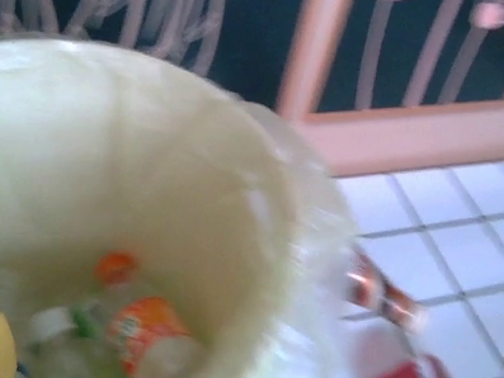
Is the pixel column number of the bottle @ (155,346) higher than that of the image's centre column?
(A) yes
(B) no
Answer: (B)
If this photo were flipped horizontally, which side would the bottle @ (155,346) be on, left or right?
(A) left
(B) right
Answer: (B)
